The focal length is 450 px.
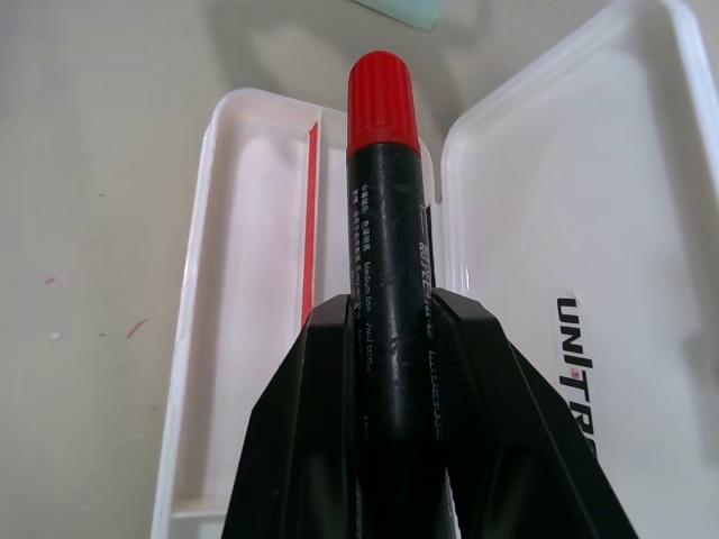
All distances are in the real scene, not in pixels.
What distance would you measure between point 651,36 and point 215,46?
0.513 ft

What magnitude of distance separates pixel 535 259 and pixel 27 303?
0.520 feet

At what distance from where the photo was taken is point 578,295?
123 millimetres

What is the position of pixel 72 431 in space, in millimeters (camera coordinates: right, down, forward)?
(-84, 49, 130)

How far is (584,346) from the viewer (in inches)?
4.71

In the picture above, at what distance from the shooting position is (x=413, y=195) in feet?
0.32

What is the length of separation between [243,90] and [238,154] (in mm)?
31

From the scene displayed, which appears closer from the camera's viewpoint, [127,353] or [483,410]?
[483,410]

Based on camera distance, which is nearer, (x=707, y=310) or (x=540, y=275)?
(x=707, y=310)

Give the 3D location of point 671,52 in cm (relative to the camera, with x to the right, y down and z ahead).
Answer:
(7.6, -5.2, 10.5)

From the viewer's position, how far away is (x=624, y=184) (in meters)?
0.12

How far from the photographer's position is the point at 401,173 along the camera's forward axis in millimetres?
98

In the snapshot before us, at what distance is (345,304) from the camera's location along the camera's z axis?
0.09 m

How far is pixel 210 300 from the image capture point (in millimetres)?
154

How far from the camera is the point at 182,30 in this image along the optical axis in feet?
0.59

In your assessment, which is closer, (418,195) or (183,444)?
(418,195)

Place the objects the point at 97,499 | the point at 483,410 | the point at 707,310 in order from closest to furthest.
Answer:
the point at 483,410, the point at 707,310, the point at 97,499

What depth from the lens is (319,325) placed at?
0.08 metres

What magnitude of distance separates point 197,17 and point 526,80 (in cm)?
13.7

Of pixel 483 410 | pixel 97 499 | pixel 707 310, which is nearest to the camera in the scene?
pixel 483 410

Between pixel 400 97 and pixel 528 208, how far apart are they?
63mm

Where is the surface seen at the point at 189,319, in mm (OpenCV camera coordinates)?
(-56, 18, 150)

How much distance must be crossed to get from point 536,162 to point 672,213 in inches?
1.87
